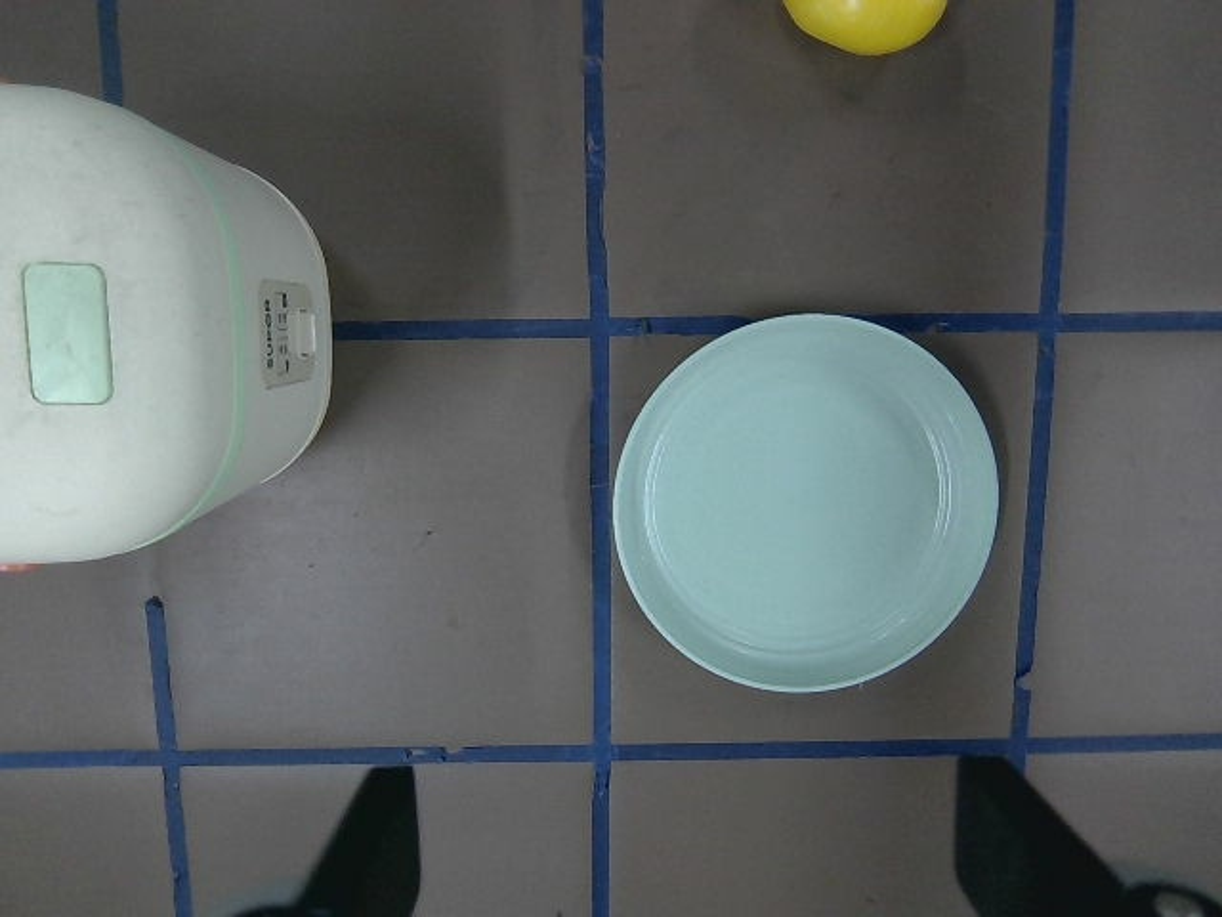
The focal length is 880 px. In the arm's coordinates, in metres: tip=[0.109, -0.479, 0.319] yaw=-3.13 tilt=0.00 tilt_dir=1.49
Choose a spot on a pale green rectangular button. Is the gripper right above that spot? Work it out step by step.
Pale green rectangular button: pixel (65, 295)
Where the gripper would land: (640, 511)
Offset right in the image ~ -0.188 m
Offset up in the image ~ 0.103 m
Image right, in the arm's axes = (cos(yaw), sin(yaw)) = (cos(-3.13), sin(-3.13)) = (-1.000, -0.012)
Image up, in the arm's axes = (-sin(yaw), cos(yaw)) = (0.012, -1.000)
Move = offset right * image right + offset up * image up = -0.188 * (-1.000, -0.012) + 0.103 * (0.012, -1.000) = (0.189, -0.101) m
New position = tip + move = (0.109, -0.479) + (0.189, -0.101) = (0.298, -0.580) m
Distance to move = sqrt(0.189**2 + (-0.101)**2) = 0.214 m
Lined up (within 0.02 m)? 0.214 >= 0.02, so no
